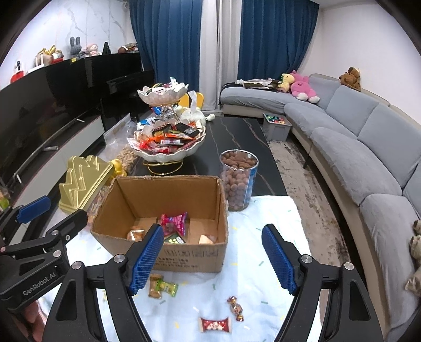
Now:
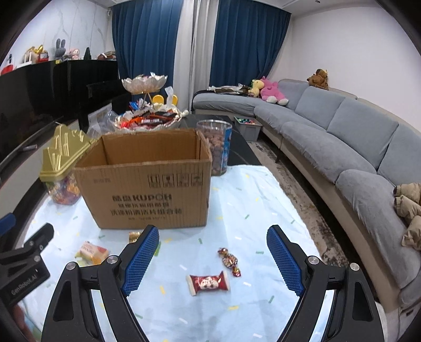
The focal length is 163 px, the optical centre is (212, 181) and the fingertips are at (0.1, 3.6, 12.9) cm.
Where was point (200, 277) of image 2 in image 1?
[209, 321]
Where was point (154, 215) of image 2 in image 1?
[172, 266]
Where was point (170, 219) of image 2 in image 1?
[187, 268]
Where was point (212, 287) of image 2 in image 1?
[217, 329]
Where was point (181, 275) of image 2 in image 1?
[194, 315]
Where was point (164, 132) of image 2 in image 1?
[182, 178]
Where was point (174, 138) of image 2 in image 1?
[193, 185]
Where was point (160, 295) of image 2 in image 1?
[175, 328]
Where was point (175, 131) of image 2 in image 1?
[194, 178]
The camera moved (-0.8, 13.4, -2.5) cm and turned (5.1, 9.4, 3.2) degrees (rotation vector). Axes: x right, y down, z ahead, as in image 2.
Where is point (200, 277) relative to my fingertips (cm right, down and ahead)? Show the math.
Match in image 1: (209, 321)
Lens distortion: too large to triangulate
Depth ≈ 21.5 cm
Right of the camera ≈ -1.9 cm
Down from the camera ≈ 14.7 cm
Offset = (right, down, depth) - fingertips = (-1.9, 14.7, 21.5) - (0.1, 3.6, 12.9) = (-2.0, 11.1, 8.6) cm
Between the fingers? no
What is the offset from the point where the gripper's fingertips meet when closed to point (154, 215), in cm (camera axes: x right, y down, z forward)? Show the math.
Match in image 1: (172, 266)
Lens distortion: too large to triangulate
Depth ≈ 27.1 cm
Right of the camera ≈ -10.4 cm
Down from the camera ≈ 6.0 cm
Offset = (right, down, depth) - fingertips = (-10.4, 6.0, 27.1) - (0.1, 3.6, 12.9) = (-10.5, 2.4, 14.2) cm
Between the fingers? no
